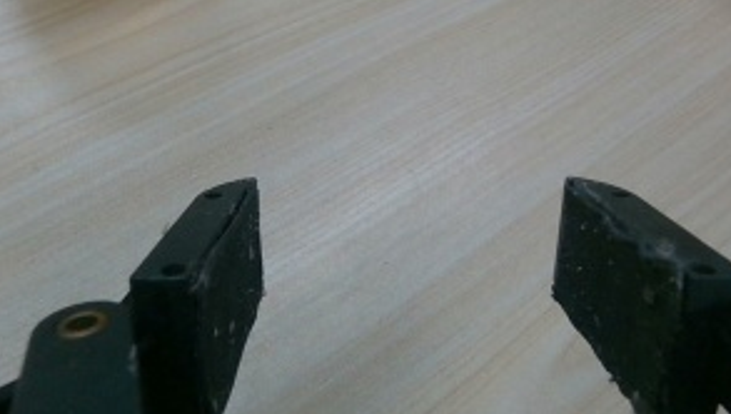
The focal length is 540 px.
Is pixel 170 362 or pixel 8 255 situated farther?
pixel 8 255

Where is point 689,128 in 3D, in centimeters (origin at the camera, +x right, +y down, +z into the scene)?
(13.0, -3.2, 21.5)

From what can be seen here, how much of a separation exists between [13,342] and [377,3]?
176 millimetres

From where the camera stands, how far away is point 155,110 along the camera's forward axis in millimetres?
186

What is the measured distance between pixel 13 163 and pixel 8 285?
4.1 cm

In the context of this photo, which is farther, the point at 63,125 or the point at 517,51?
the point at 517,51

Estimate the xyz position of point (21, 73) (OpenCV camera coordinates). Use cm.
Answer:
(-12.1, -4.7, 18.6)

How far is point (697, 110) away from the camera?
220 millimetres

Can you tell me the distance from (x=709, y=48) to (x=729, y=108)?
0.035m

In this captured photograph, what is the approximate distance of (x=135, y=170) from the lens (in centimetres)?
17.5

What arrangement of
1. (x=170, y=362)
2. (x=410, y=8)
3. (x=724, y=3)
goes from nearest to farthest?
(x=170, y=362) → (x=410, y=8) → (x=724, y=3)

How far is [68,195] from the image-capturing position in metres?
0.168

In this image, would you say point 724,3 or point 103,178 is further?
point 724,3

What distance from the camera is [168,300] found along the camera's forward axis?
0.068 meters

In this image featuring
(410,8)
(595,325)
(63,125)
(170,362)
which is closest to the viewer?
(170,362)

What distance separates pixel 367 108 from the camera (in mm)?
199

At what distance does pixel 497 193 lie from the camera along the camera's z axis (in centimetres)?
18.9

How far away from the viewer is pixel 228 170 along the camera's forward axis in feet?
0.588

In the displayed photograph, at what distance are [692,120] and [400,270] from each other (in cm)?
14.1

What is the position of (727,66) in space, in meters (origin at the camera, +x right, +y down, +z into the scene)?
(0.161, -0.063, 0.236)

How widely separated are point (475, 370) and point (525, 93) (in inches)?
4.35

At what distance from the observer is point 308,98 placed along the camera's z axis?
0.197 metres

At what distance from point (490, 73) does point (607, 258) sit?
14.3 centimetres
